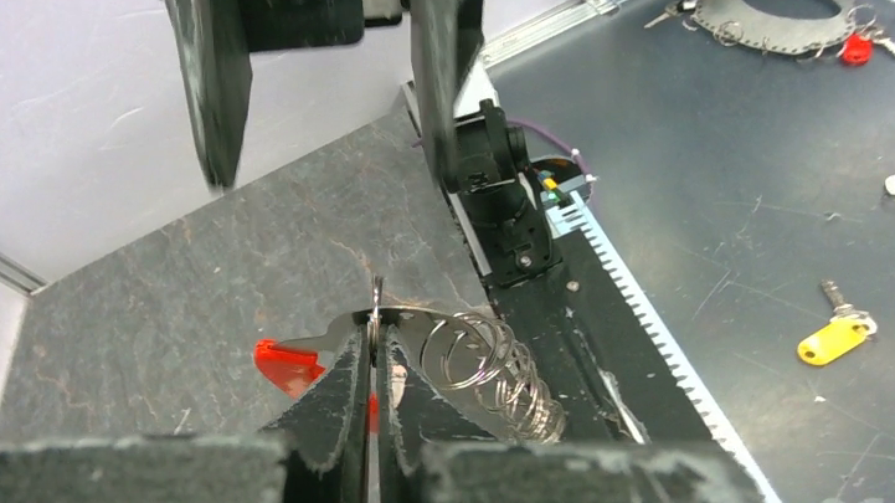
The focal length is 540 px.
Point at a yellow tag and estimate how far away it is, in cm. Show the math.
Position in the image: (827, 344)
Edge pixels: (803, 360), (861, 322)
Size in the image = √((861 - 803)² + (360 - 322)²) = 69 px
Physical size ≈ 5.0 cm
Distance from the camera = focal length · physical size / size in the image = 540 · 5.0 / 69 = 39.1 cm
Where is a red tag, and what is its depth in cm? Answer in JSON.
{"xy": [857, 52], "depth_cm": 53.2}
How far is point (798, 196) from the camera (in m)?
0.483
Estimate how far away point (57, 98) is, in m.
0.712
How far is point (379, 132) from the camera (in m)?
0.777
